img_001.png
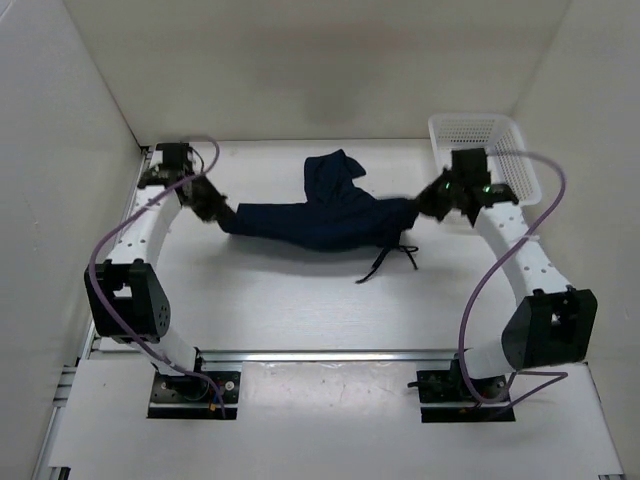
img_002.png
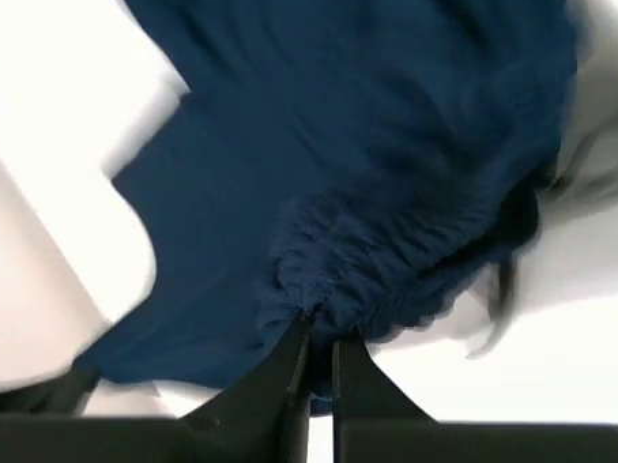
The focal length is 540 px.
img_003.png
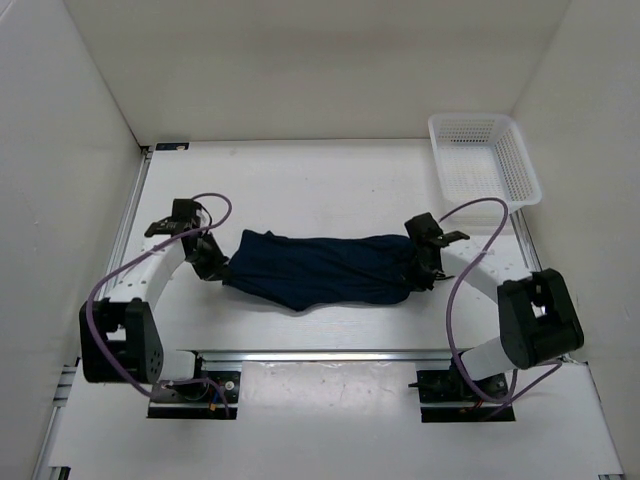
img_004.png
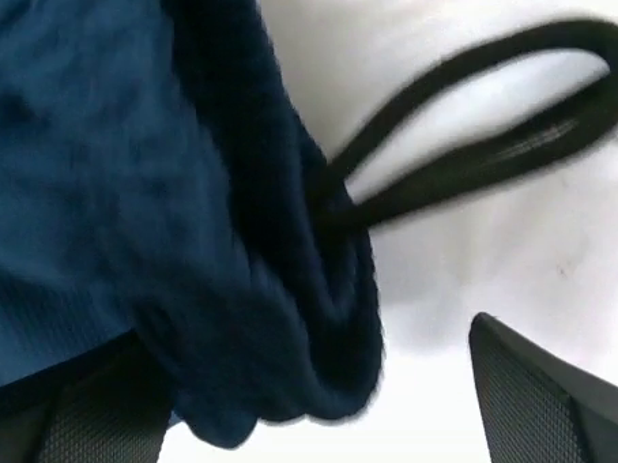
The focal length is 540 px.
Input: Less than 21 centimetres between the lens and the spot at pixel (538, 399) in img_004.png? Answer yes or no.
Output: Yes
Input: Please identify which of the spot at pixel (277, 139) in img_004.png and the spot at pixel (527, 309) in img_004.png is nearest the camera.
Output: The spot at pixel (277, 139) in img_004.png is nearer the lens.
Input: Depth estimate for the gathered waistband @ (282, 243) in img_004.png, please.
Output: Somewhere near 11.4 centimetres.
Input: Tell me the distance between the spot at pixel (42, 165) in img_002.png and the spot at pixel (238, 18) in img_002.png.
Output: Straight line: 48.1 centimetres.
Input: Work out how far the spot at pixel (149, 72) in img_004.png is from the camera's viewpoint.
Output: 10.3 centimetres from the camera.
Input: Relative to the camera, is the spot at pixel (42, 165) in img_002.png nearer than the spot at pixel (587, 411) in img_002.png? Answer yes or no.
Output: No
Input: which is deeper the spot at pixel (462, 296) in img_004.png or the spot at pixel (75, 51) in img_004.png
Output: That would be the spot at pixel (462, 296) in img_004.png.
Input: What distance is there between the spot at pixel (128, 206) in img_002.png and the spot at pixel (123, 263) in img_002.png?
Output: About 10.9 centimetres apart.
